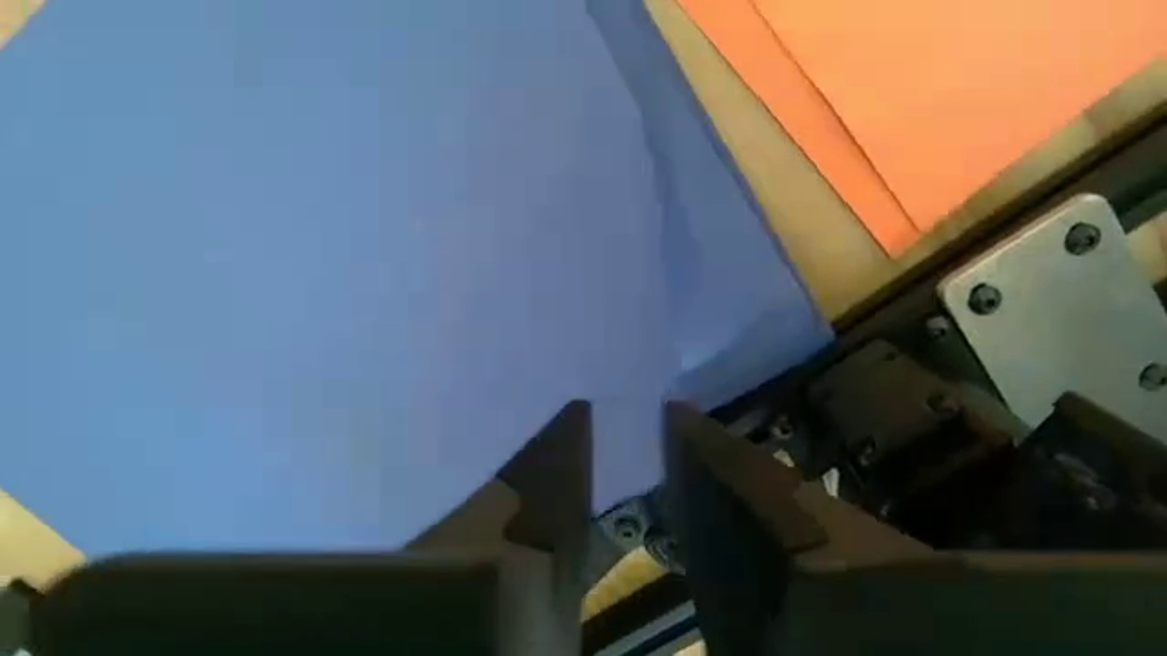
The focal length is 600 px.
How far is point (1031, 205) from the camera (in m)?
0.179
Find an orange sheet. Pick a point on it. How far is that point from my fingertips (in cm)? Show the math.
Where the fingertips would meet: at (638, 431), depth ≈ 10.9 cm
Orange sheet: at (735, 28), depth ≈ 17.4 cm
Ahead = object depth − fingertip depth = 17.4 − 10.9 = 6.5 cm
Right of the fingertips ≈ 3.5 cm
Down from the fingertips ≈ -10.7 cm
Total distance = √(ahead² + right² + down²) = √(6.5² + 3.5² + (-10.7)²) = 13.0 cm
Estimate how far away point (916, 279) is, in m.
0.191
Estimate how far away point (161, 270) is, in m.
0.210
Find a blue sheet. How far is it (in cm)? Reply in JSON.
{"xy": [351, 226], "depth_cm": 20.0}
